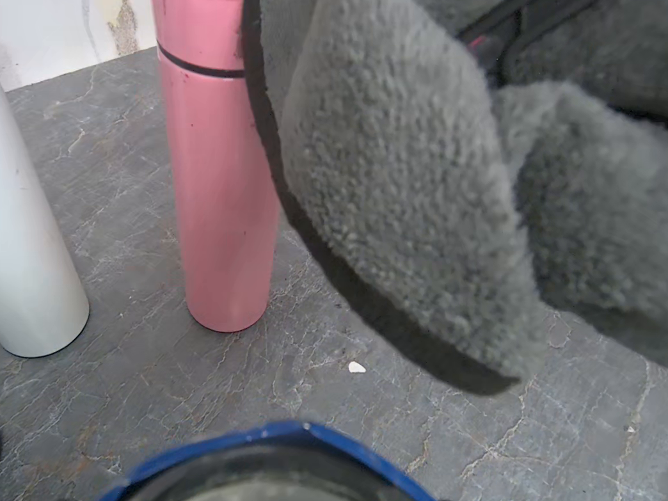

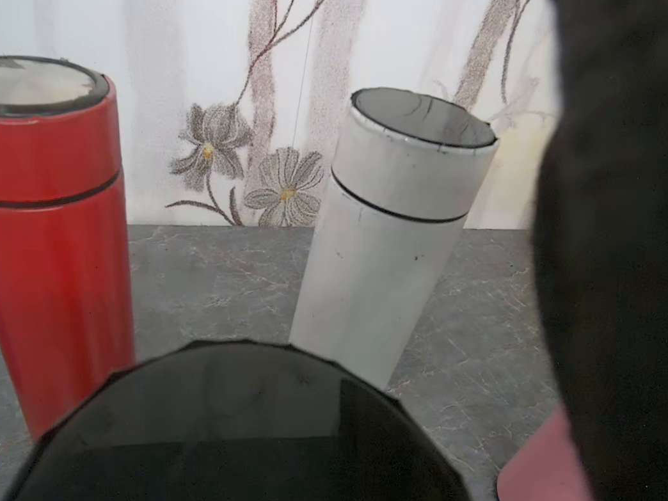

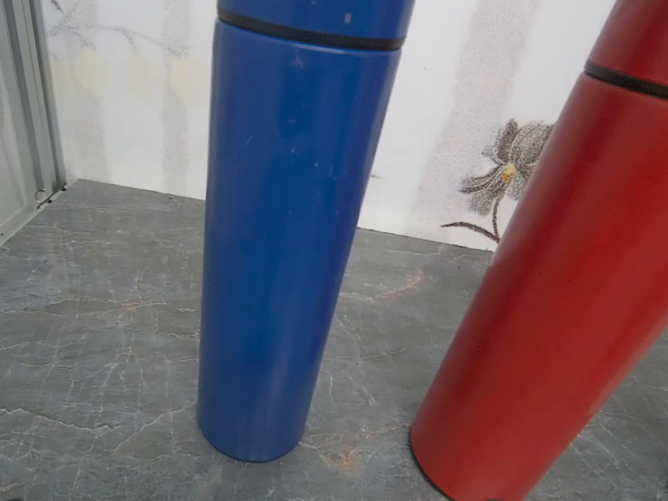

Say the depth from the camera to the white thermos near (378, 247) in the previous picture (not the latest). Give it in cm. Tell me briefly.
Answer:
It's about 18.8 centimetres away.
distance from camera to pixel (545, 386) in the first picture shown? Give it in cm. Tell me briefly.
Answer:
Approximately 33.7 centimetres.
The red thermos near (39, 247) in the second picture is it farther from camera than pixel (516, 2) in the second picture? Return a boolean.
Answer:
false
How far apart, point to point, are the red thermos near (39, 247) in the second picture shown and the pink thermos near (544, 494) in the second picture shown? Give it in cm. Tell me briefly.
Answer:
Roughly 30.3 centimetres.
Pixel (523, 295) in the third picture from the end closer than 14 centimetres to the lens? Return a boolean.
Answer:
true
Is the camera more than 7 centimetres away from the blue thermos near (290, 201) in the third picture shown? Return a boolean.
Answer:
true
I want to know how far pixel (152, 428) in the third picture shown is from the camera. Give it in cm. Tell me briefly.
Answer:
I'd estimate 21.1 centimetres.
